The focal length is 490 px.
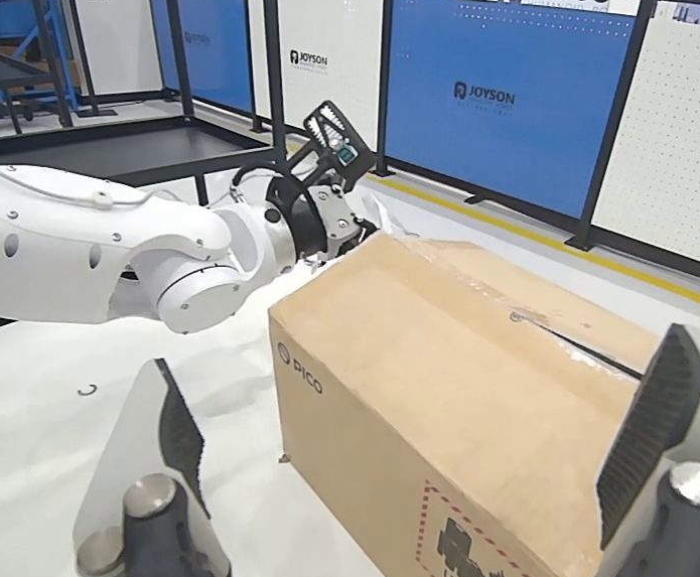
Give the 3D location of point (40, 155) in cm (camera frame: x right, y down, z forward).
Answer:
(-53.2, -22.4, 92.8)

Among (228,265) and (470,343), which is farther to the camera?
(228,265)

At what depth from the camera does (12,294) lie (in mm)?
370

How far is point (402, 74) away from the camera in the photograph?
3.020 m

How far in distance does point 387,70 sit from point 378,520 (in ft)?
10.326

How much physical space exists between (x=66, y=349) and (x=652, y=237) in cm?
245.1

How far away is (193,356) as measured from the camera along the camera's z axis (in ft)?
2.000

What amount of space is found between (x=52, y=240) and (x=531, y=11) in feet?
8.525

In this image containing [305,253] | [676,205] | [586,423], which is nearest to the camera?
[586,423]

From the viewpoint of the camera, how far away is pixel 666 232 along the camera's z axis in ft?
7.120

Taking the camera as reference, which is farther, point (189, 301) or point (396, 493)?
point (189, 301)

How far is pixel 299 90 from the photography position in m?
3.714

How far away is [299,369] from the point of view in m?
0.367

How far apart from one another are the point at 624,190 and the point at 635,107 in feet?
1.321

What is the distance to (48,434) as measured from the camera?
1.660 feet

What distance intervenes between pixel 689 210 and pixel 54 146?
2381mm

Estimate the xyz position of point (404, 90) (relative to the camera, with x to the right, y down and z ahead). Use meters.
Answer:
(0.322, -1.207, 3.049)

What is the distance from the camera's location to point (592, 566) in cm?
20.2

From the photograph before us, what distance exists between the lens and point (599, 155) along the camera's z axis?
2278mm

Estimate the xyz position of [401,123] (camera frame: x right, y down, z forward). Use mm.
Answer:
(315, -1031, 3156)

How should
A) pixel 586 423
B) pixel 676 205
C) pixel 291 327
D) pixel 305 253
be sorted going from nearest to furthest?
pixel 586 423 < pixel 291 327 < pixel 305 253 < pixel 676 205

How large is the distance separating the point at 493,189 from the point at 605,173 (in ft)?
2.265
